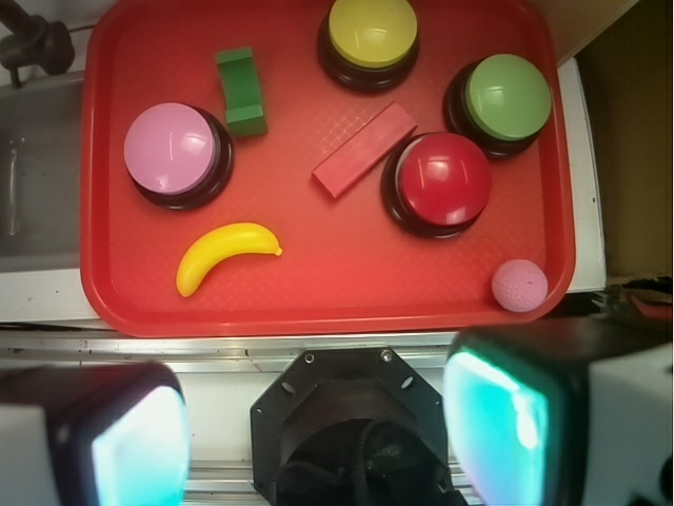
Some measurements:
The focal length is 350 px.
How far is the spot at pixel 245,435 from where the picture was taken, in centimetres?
28.2 centimetres
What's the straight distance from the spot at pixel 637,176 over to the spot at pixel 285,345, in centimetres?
35.4 centimetres
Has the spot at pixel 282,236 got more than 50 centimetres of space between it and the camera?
no
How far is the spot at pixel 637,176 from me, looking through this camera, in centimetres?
29.3 centimetres
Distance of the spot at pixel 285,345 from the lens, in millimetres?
285 millimetres
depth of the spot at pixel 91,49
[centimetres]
29.5 centimetres
